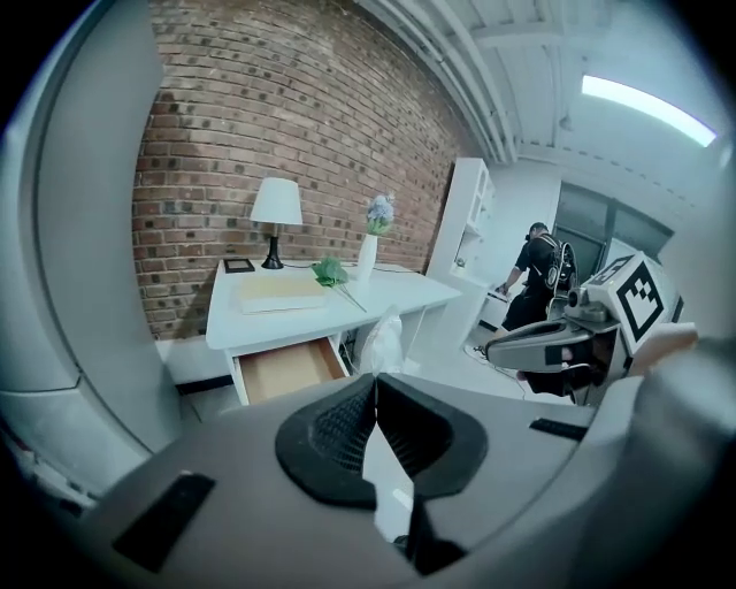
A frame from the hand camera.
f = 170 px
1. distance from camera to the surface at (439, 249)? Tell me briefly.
Close to 1.69 m.
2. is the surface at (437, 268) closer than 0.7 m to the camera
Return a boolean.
False
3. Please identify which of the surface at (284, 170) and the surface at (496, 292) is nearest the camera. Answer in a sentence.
The nearer one is the surface at (284, 170).
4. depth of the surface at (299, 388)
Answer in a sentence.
That's 0.50 m.
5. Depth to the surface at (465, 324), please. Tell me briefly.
Depth: 1.55 m.
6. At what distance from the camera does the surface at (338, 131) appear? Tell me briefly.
Roughly 0.74 m from the viewpoint.
